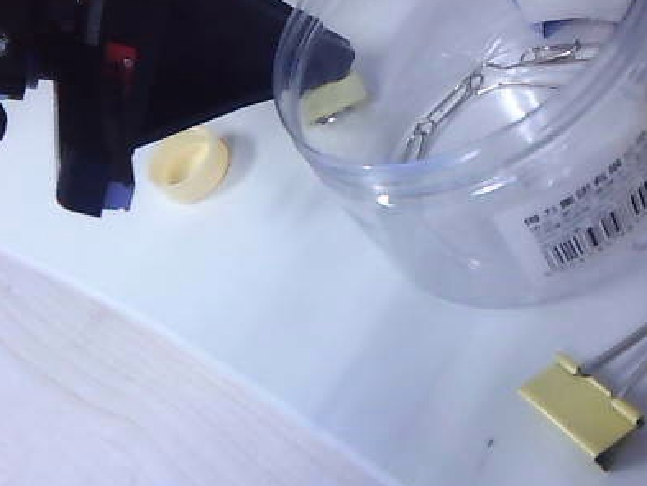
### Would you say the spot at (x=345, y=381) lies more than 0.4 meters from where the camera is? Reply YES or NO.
NO

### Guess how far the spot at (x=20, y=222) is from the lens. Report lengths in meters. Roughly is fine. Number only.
0.36

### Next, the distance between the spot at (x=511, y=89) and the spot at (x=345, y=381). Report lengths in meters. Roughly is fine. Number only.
0.11

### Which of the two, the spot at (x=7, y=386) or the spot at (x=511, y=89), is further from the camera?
spot at (x=7, y=386)

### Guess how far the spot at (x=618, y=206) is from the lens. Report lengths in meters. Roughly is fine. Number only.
0.17

